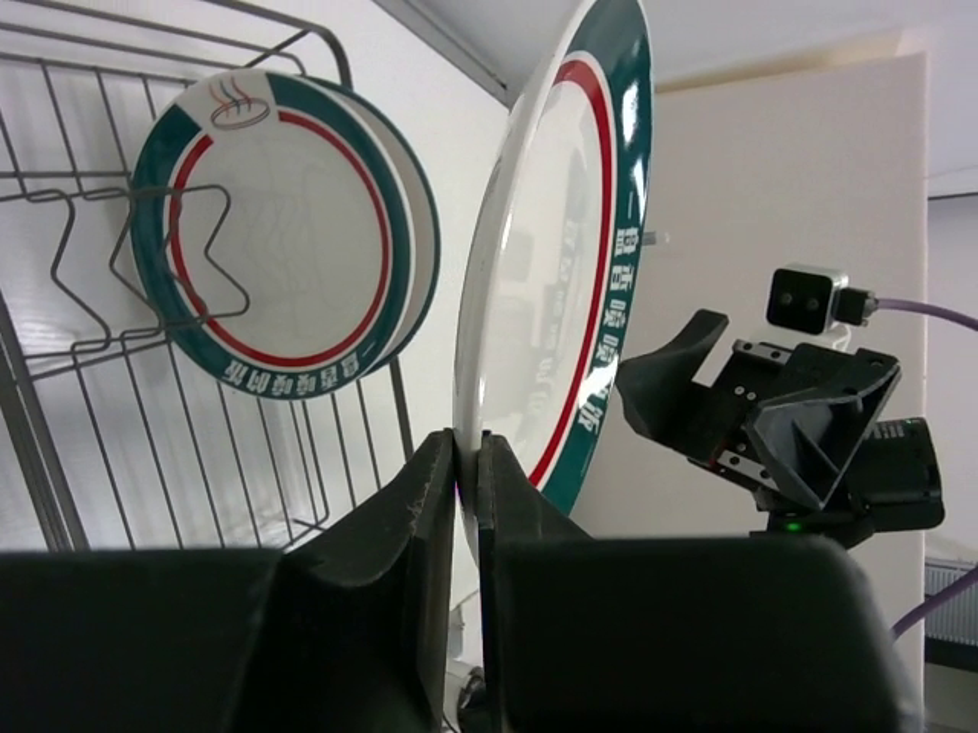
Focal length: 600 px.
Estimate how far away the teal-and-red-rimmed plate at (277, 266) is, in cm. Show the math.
Actual size ≈ 19.7 cm
Opposite edges: (272, 72), (272, 397)
Size in the image = 397 - 72 = 325 px
Distance = focal length · actual size / size in the image = 600 · 19.7 / 325 = 36.4 cm
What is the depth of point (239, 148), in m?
0.36
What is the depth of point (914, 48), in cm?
83.3
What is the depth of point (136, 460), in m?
0.40
